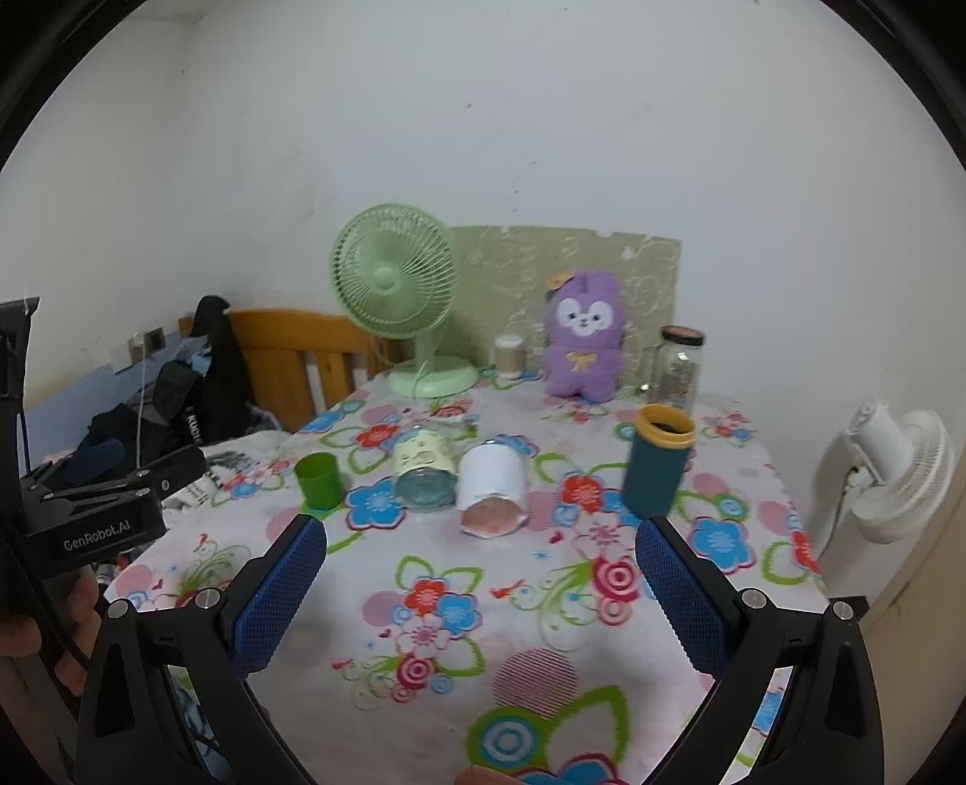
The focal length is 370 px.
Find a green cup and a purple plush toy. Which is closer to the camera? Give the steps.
Green cup: at (317, 486), depth: about 36.4 cm
Purple plush toy: at (585, 311), depth: about 58.3 cm
Comparison: 36.4 < 58.3
Closer to the camera: green cup
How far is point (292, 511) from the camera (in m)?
0.38
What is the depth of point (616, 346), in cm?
58.9
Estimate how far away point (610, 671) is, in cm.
21.0
